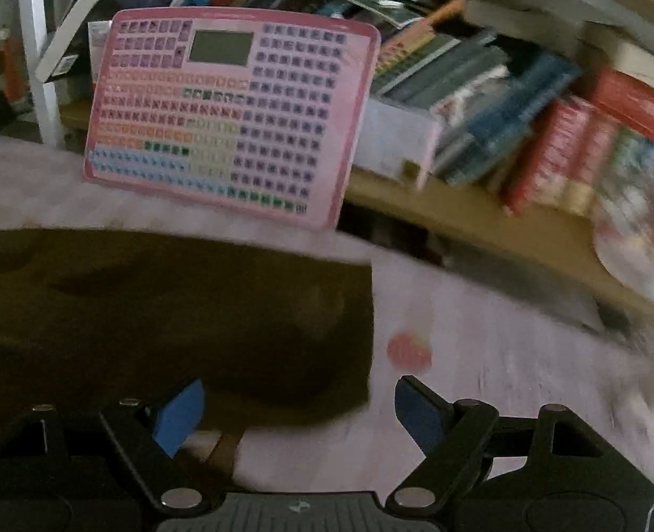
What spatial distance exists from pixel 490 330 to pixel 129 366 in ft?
0.955

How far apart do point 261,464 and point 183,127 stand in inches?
12.94

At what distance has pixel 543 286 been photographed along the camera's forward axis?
0.401 meters

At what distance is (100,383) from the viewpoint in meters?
0.211

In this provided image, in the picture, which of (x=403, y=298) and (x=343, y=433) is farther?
(x=403, y=298)

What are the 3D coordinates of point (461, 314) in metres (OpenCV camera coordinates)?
(0.120, 0.041, 0.337)

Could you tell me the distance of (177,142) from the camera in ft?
1.248

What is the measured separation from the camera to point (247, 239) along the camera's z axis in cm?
36.8

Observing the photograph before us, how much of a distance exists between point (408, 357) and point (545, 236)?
223 millimetres

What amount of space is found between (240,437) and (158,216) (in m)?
0.245

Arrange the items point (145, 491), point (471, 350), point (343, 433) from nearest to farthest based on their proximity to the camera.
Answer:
1. point (145, 491)
2. point (343, 433)
3. point (471, 350)

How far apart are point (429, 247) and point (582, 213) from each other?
0.227 meters

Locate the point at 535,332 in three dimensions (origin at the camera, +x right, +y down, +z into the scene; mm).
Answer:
(199, 59, 334)

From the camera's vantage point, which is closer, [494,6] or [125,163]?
[494,6]

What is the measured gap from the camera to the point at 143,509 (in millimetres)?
48

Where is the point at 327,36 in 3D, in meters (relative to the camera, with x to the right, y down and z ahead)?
(0.004, -0.220, 0.334)

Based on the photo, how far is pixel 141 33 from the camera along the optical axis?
0.354 meters

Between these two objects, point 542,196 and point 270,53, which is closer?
point 270,53

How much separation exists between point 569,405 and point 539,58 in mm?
326

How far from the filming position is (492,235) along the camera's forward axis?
1.219ft

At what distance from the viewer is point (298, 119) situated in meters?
0.359

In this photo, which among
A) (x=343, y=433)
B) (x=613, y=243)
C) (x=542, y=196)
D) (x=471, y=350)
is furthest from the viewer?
(x=542, y=196)

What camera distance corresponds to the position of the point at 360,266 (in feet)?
1.063
